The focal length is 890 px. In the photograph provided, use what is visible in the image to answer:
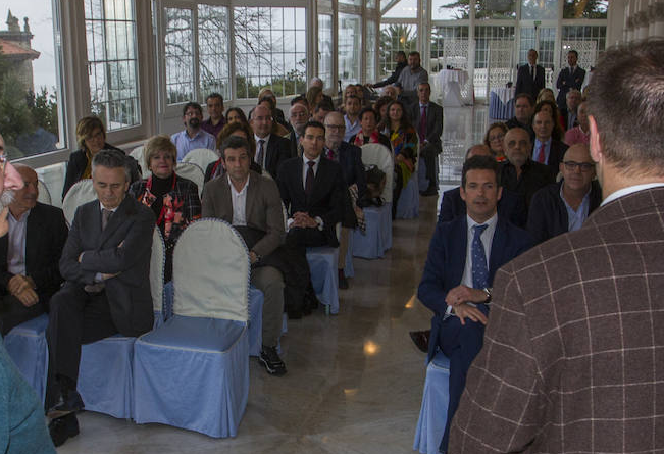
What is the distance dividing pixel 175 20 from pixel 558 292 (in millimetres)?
11351

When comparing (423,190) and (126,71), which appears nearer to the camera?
(126,71)

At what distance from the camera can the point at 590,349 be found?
1.40 metres

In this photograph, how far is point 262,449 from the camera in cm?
459

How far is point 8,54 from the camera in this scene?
815 centimetres

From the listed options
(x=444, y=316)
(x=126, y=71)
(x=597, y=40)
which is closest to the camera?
(x=444, y=316)

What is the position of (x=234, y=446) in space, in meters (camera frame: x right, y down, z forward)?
(-0.52, 1.16, 4.64)

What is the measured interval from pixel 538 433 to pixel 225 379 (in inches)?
129

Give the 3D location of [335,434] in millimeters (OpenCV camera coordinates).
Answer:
(17, 1131, 4784)

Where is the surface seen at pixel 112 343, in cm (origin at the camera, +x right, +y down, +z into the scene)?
(-118, 63, 482)

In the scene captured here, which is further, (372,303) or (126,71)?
(126,71)

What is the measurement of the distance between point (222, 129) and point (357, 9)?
1477cm

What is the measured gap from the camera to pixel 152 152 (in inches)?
234

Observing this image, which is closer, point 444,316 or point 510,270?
point 510,270

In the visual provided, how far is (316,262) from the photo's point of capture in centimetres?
690

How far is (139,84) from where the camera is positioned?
10.5m

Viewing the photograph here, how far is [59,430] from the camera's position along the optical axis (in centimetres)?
469

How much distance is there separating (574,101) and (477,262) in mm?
9541

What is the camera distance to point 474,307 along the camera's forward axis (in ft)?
13.5

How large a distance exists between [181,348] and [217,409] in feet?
1.24

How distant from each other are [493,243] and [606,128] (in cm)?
279

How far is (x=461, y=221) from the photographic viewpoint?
14.3 feet

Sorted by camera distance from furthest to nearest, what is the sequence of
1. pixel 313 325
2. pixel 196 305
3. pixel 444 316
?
1. pixel 313 325
2. pixel 196 305
3. pixel 444 316
